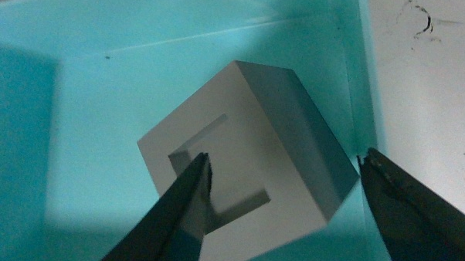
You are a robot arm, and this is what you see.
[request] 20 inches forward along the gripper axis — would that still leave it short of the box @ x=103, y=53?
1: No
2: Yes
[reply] 1
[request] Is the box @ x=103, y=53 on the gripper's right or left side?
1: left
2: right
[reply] 1
